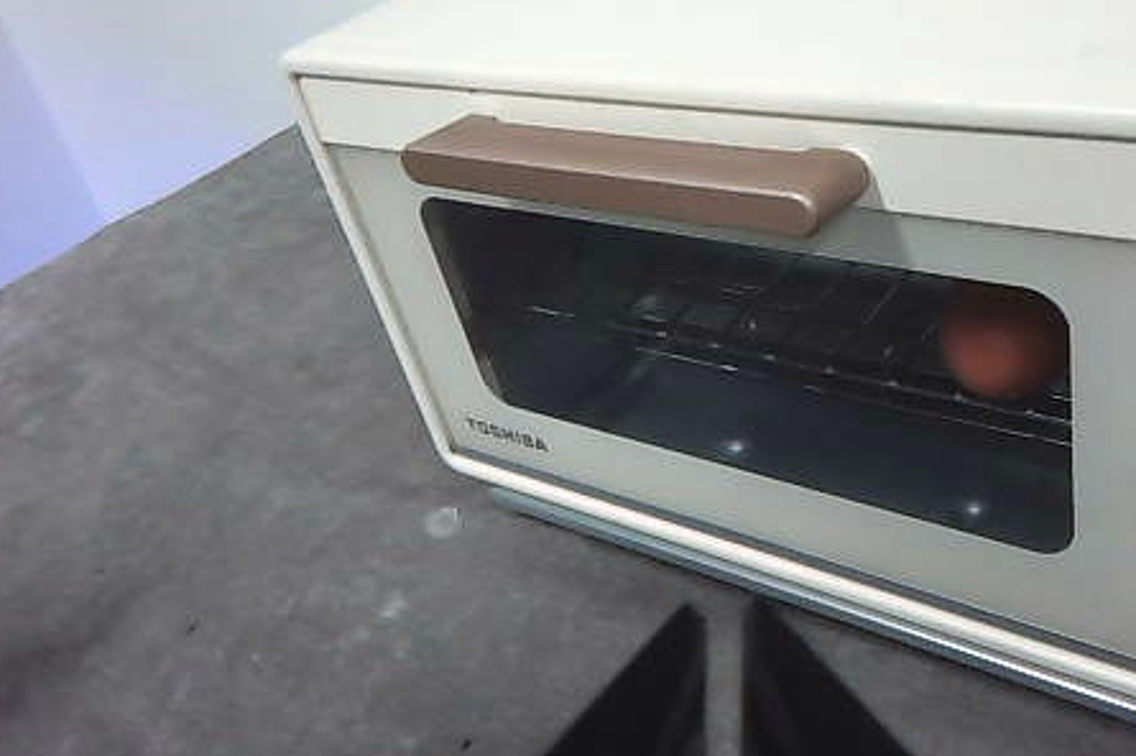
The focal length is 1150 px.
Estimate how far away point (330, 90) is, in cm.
36.4
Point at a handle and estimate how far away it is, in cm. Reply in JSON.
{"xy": [672, 180], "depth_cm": 27.4}
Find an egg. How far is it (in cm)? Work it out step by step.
Position in the image: (1007, 338)
Edges: (938, 332), (1069, 354)
Size in pixels = √((1069 − 938)² + (354 − 332)²) = 133 px
Physical size ≈ 3.3 cm
Depth = focal length × physical size / size in pixels = 1150 × 3.3 / 133 = 28.5 cm
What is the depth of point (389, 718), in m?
0.40
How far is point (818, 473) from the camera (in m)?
0.35
